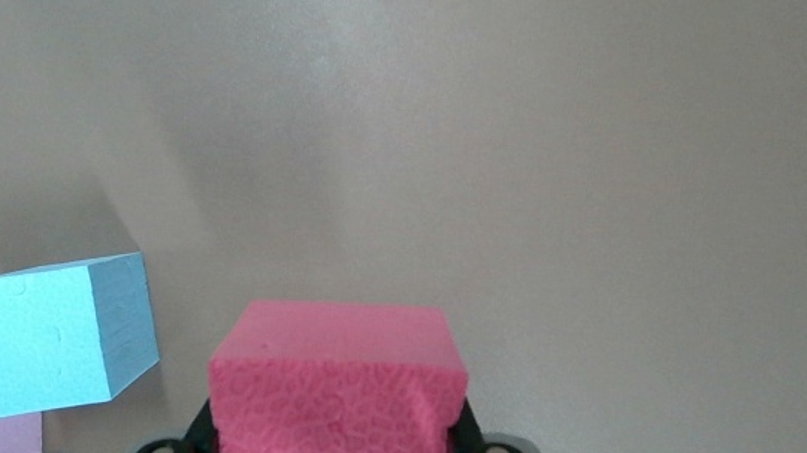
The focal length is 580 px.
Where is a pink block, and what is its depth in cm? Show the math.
Pixel: (336, 399)
Opposite edges: (218, 429), (447, 429)
Size in pixels = 447 − 218 = 229 px
Physical size ≈ 5.0 cm
Distance = focal length × physical size ÷ size in pixels = 580 × 5.0 ÷ 229 = 12.7 cm
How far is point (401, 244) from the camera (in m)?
0.309
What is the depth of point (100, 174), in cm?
30.4
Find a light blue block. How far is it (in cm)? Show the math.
Pixel: (59, 337)
Opposite edges: (46, 266), (69, 406)
Size in pixels = √((69 − 46)² + (406 − 266)²) = 142 px
Physical size ≈ 6.1 cm
Distance = focal length × physical size ÷ size in pixels = 580 × 6.1 ÷ 142 = 24.9 cm
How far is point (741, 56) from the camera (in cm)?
30.8
